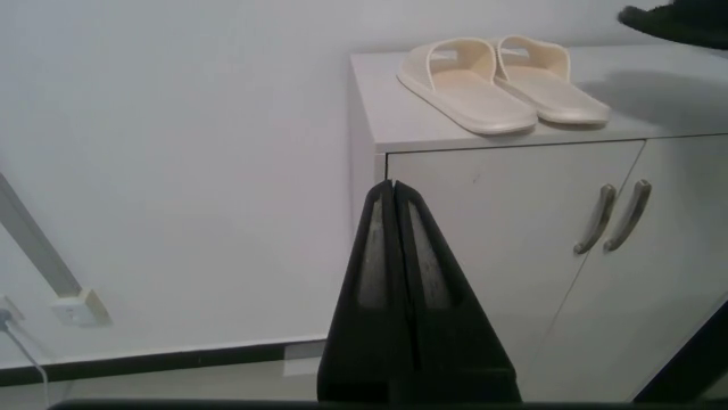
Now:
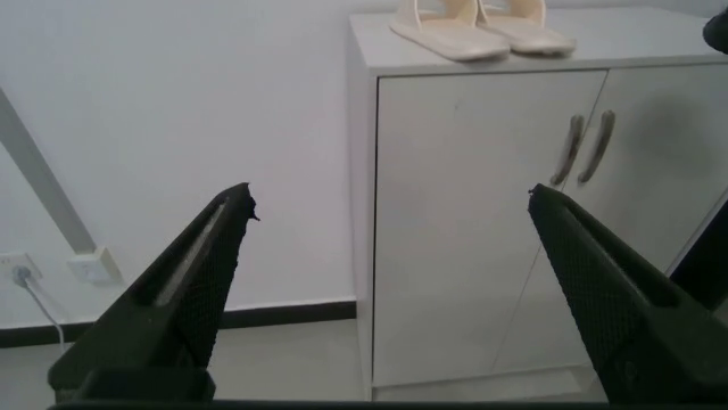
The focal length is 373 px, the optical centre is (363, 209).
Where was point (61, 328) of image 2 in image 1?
[43, 369]
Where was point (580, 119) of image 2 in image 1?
[612, 188]
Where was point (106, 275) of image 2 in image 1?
[91, 317]
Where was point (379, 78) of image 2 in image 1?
[388, 153]
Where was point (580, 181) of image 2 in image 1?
[607, 250]
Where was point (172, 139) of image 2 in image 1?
[161, 182]
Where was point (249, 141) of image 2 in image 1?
[244, 184]
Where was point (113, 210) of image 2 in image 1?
[98, 252]
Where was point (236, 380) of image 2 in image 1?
out of view
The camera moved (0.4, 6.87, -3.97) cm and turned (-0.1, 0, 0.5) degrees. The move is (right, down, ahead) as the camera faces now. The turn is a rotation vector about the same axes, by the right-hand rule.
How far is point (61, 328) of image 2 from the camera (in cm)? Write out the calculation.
Same point in image 1: (43, 369)
Lens distortion: small
Without the rotation = (43, 369) rotated by (0.1, 0, -0.5) degrees = (45, 371)
Shift in y = 371 - 328 = 43 px
Pixels from centre = 371 - 209 = 162 px
Depth = (focal length * move down - pixels from centre * move ahead) / shift = (373 * 6.87 - 162 * (-3.97)) / 43 = (2562.51 - (-643.14)) / 43 = 3205.65 / 43 = 74.5 cm
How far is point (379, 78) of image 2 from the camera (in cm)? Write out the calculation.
Same point in image 1: (388, 153)
Lens distortion: small
Without the rotation = (388, 153) rotated by (0.1, 0, -0.5) degrees = (388, 152)
Shift in y = 152 - 78 = 74 px
Pixels from centre = 152 - 209 = -57 px
Depth = (focal length * move down - pixels from centre * move ahead) / shift = (373 * 6.87 - (-57) * (-3.97)) / 74 = (2562.51 - 226.29) / 74 = 2336.22 / 74 = 31.6 cm
